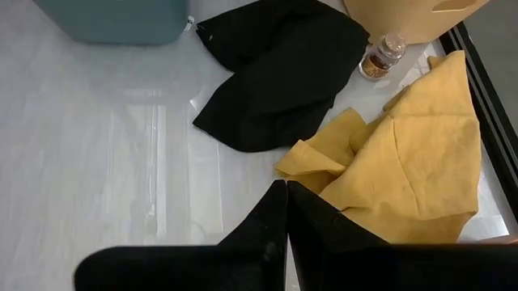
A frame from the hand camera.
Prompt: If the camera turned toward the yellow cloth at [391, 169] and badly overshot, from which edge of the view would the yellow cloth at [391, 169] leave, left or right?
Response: left

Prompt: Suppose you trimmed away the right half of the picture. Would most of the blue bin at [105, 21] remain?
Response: yes

